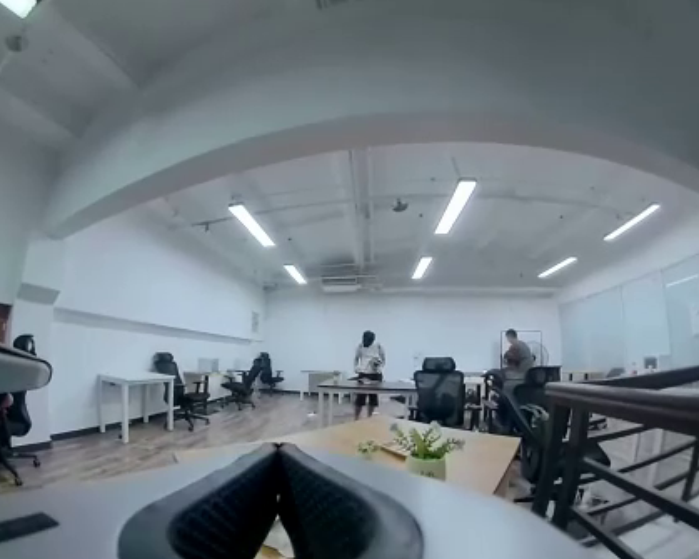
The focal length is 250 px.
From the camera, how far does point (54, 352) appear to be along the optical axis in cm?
139.6

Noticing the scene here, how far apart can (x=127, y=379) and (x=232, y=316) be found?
3071mm

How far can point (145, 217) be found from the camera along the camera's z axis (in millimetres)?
2846

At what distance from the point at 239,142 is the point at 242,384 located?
4159mm

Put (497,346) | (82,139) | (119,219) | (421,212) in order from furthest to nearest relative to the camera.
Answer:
1. (497,346)
2. (421,212)
3. (119,219)
4. (82,139)

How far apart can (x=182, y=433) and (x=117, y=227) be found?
9.255ft

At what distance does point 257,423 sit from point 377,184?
401.9cm

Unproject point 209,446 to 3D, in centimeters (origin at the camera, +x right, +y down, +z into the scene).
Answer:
(-148.8, 184.4, 212.1)

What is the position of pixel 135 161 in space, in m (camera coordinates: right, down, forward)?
(-1.316, -0.849, 1.236)

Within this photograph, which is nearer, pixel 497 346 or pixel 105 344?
pixel 105 344

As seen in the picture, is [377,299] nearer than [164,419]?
No

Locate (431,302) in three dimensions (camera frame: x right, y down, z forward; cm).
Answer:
(193.1, 51.4, 604.0)

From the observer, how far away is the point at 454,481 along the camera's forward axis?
0.602 m

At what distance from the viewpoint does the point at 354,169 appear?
3.126 meters

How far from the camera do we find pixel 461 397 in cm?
235.6

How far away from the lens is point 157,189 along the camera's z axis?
4.252ft

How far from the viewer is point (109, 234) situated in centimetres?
224.1

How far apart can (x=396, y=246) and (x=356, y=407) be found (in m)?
3.532

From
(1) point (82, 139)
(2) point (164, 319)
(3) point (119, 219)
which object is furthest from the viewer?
(2) point (164, 319)

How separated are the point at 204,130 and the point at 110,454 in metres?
2.889

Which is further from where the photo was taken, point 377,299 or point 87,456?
point 377,299

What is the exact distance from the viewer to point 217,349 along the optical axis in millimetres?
4341

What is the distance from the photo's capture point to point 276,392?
5772 mm
